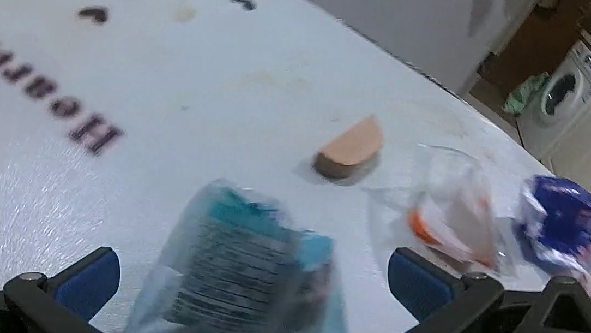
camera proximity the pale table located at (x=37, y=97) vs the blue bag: pale table
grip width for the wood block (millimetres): 30
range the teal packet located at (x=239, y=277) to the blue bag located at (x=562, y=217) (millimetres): 352
